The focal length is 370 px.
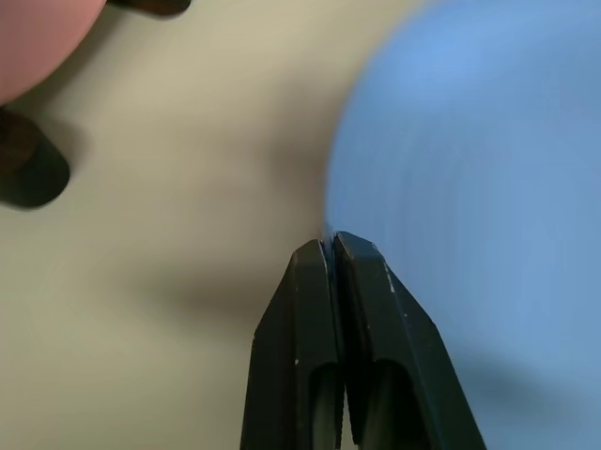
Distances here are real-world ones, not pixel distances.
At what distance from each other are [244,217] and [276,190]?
0.01 m

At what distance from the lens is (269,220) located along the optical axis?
12.4 cm

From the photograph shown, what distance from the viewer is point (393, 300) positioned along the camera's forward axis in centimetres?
6.8

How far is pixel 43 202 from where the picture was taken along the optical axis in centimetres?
12.5

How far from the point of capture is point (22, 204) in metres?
0.12

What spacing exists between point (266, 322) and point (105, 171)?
0.10 m

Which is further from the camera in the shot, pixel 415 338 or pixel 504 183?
pixel 504 183

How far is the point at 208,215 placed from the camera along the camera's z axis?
125mm

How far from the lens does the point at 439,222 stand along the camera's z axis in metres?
0.12

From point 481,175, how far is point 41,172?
0.479ft

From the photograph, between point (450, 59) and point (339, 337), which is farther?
point (450, 59)

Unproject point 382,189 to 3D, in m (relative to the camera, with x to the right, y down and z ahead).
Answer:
(0.028, -0.011, 0.119)

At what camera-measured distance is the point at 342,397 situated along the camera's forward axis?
6.6cm

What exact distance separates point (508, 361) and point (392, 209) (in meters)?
0.06

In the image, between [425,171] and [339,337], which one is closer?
[339,337]

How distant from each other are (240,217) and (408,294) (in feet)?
0.23

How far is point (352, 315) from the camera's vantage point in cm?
6.9

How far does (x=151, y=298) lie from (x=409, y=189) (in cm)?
8.8

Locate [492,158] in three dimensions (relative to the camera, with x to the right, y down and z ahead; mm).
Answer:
(69, -23, 129)

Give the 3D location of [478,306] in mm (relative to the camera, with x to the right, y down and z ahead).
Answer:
(56, 25, 113)

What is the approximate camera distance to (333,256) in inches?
3.51
